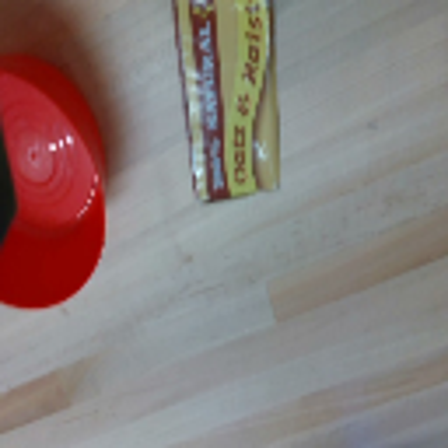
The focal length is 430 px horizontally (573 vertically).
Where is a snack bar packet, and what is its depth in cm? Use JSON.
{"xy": [232, 99], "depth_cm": 16.8}
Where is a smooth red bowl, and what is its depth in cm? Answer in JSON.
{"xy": [43, 187], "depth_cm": 31.0}
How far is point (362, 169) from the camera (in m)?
0.308
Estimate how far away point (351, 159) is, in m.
0.304
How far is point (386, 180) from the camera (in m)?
0.312
